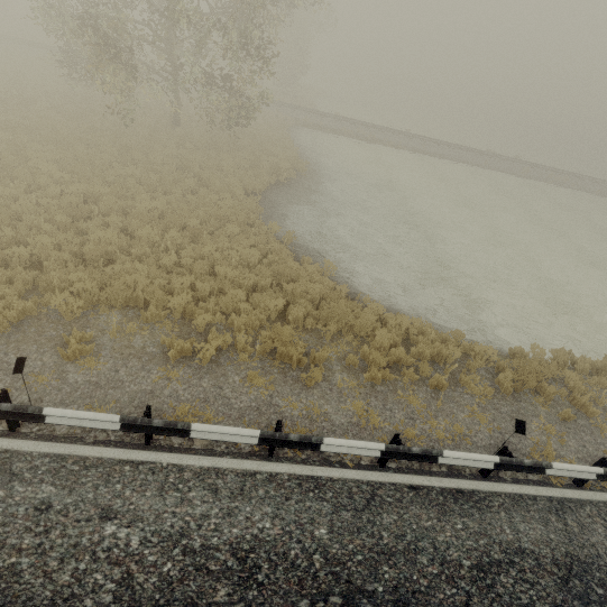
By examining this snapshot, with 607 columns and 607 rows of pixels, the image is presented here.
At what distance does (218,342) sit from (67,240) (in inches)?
230

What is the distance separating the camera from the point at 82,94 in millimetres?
20943

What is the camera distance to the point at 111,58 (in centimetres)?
1355

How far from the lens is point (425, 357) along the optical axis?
29.9ft

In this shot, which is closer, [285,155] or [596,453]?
[596,453]

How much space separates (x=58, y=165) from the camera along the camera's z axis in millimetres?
13129

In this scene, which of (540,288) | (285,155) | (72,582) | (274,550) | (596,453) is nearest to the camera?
(72,582)

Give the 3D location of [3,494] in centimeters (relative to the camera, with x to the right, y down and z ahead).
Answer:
(-396, 251, 481)

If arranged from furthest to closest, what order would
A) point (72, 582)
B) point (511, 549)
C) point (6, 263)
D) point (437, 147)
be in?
point (437, 147) > point (6, 263) > point (511, 549) > point (72, 582)

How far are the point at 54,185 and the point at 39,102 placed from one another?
10569 millimetres

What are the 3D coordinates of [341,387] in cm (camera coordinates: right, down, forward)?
(82, 180, 790)

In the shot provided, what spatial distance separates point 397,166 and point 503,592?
89.1ft

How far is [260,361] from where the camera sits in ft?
26.1

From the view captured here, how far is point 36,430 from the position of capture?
5.71m

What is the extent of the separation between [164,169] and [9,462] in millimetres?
12210

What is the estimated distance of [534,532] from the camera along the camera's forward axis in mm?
6171

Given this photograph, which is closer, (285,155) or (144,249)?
(144,249)

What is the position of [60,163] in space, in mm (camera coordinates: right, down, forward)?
(-9681, -5596, 13766)

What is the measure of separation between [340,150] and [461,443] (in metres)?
24.2

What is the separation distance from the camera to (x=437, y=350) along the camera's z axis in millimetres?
9257

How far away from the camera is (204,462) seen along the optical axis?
229 inches

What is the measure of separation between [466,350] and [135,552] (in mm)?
8739

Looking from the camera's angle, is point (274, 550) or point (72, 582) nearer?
point (72, 582)
